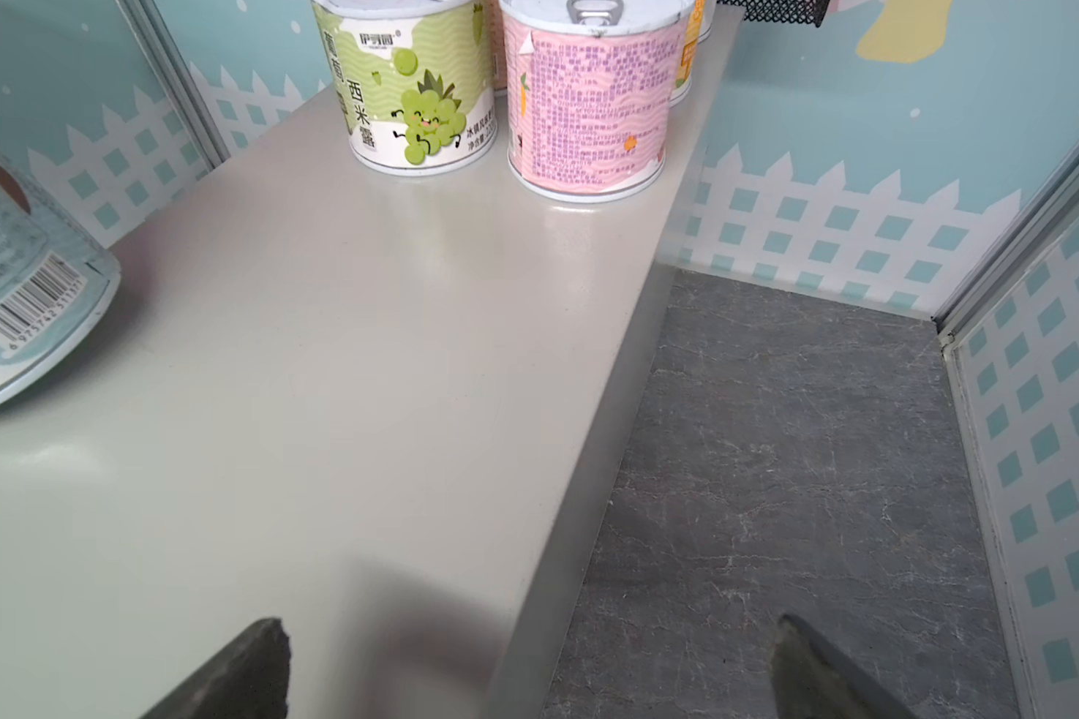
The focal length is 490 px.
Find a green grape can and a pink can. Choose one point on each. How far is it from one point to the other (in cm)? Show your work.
Green grape can: pixel (401, 5), depth ≈ 19.4 cm
Pink can: pixel (596, 17), depth ≈ 17.9 cm
Offset in the image plane ≈ 7.6 cm
Depth offset = 19.4 − 17.9 = 1.5 cm
Total distance = √(offset in the image plane² + depth offset²) = √(7.6² + 1.5²) = 7.7 cm
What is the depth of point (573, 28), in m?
0.168
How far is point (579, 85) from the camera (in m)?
0.181
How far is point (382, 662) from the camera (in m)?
0.112
